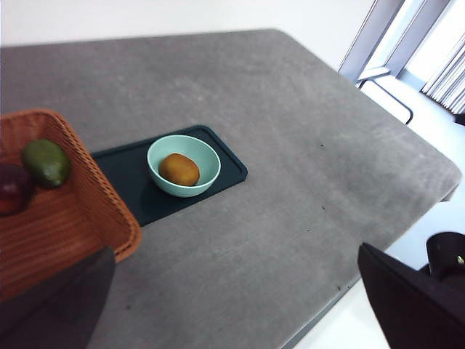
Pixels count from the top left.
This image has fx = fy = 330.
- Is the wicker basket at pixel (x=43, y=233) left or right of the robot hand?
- Left
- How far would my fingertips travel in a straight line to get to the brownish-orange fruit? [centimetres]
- 42.9 cm
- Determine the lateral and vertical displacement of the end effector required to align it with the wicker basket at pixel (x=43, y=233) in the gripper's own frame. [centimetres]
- 26.0 cm left; 15.6 cm down
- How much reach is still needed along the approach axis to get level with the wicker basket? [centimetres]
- 28.2 cm
